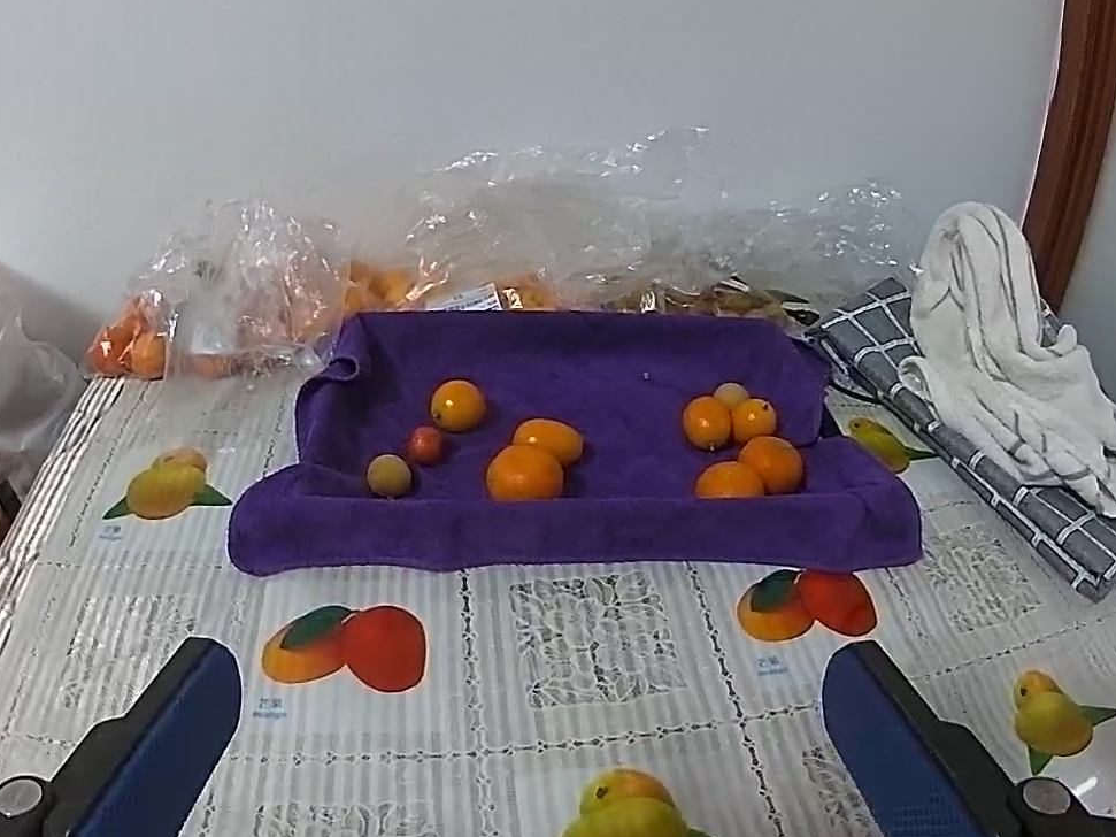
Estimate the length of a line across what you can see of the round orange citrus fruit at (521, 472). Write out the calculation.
Physical size ≈ 4.2 cm
Endpoints: (486, 474), (562, 470)
Size in the image = sqrt((562 - 486)^2 + (474 - 470)^2) = 76 px
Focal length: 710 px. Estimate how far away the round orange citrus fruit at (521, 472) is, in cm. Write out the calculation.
Distance = focal length * physical size / size in the image = 710 * 4.2 / 76 = 39.2 cm
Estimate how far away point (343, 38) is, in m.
0.498
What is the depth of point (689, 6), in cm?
50.4
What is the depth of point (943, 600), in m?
0.360
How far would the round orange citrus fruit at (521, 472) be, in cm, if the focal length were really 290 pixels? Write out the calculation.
Distance = focal length * physical size / size in the image = 290 * 4.2 / 76 = 16.0 cm
